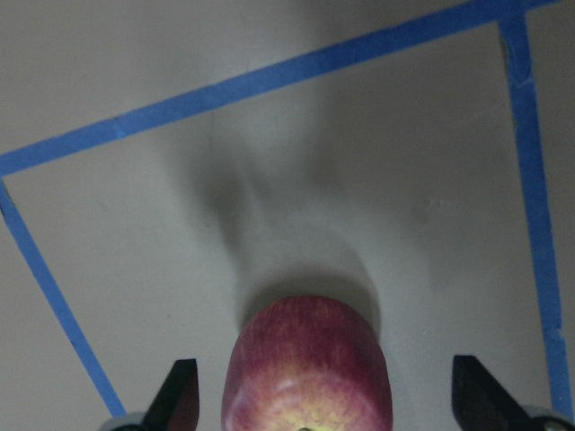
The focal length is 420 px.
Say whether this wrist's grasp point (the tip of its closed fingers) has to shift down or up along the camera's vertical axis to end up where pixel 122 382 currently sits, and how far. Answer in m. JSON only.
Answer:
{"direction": "down", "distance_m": 0.034}

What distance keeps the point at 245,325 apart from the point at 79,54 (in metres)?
0.139

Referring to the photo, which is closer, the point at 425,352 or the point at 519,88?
the point at 519,88

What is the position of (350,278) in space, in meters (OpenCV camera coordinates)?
(0.029, 0.029, 0.197)

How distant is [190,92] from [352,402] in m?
0.137

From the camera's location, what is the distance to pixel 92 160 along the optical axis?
7.32 inches

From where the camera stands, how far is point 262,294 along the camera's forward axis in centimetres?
20.3

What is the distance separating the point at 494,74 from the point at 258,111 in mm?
95

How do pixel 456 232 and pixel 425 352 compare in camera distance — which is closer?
pixel 456 232

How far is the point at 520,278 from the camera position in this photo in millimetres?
190

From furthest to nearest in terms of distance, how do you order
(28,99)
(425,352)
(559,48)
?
(425,352)
(28,99)
(559,48)

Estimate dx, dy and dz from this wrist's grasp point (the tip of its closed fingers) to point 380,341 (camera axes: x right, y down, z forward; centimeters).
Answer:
(3.3, 0.4, 4.7)

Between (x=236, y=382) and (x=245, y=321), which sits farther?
(x=245, y=321)

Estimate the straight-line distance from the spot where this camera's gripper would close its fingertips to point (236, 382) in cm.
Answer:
3.4

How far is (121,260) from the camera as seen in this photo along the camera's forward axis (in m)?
0.202

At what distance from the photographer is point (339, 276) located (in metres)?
0.197

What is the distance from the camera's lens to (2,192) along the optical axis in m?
0.194

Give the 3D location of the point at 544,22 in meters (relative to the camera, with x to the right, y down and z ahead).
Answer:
(0.096, -0.073, 0.156)

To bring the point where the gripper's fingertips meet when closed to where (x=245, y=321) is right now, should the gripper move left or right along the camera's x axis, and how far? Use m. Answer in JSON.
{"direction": "left", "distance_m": 0.035}

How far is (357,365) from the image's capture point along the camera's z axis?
15.7 cm

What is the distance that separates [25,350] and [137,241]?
3.84 inches

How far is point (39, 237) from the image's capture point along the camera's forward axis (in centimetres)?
20.1

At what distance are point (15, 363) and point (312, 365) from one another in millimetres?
178

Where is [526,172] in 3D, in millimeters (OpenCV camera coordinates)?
(99, -19, 174)

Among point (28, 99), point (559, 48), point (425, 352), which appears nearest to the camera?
point (559, 48)

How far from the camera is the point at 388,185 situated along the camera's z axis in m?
0.180
